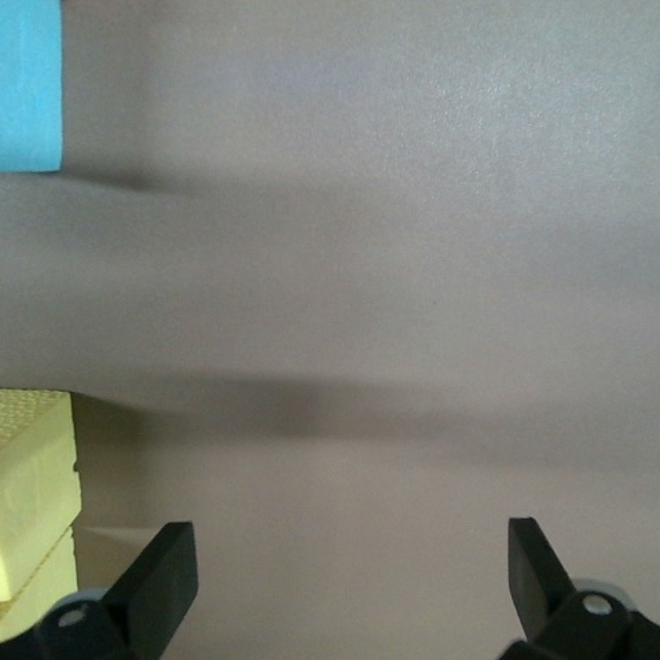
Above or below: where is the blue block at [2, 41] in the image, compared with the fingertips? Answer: above
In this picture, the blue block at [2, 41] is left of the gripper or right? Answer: left
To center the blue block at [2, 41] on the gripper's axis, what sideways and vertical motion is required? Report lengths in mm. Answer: left: 107 mm, then up: 148 mm
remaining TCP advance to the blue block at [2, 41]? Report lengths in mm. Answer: 17 mm
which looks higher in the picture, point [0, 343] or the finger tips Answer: point [0, 343]
